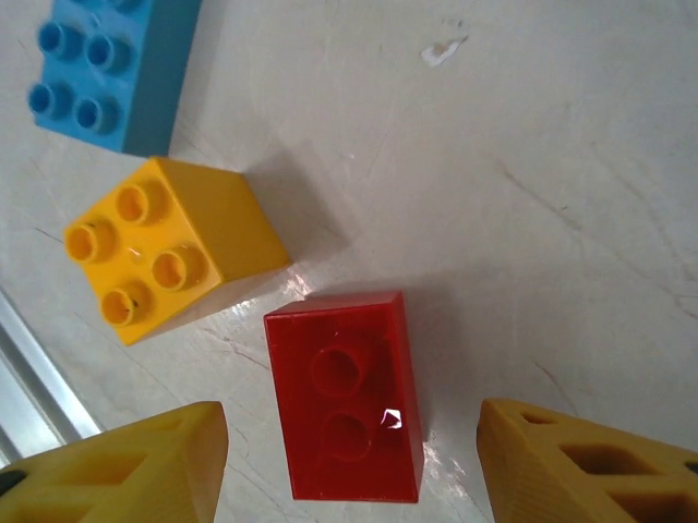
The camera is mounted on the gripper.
Would taping a card over the right half of the image leave the blue lego at (107, 92) mostly uncovered?
A. no
B. yes

B. yes

In normalised coordinates running from -1 at the right edge to +1 at the left edge, is the blue lego at (107, 92)'s horizontal coordinate negative or positive?
A. negative
B. positive

B. positive

A robot computes the horizontal offset from the yellow-orange lego at (182, 229) to the red lego at (338, 348) in image pixels, with x increasing rightward. Is that offset positive or negative?
A. positive
B. negative

A. positive

On which side should I place a label so it stays clear of the yellow-orange lego at (182, 229), left or right?
A. left
B. right

B. right

